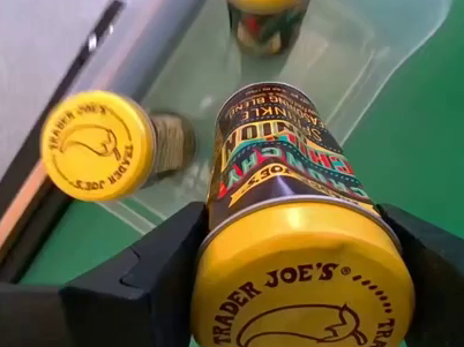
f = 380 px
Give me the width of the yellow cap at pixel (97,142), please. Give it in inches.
about 1.9 in
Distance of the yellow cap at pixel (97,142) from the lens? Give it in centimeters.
about 15.7 cm
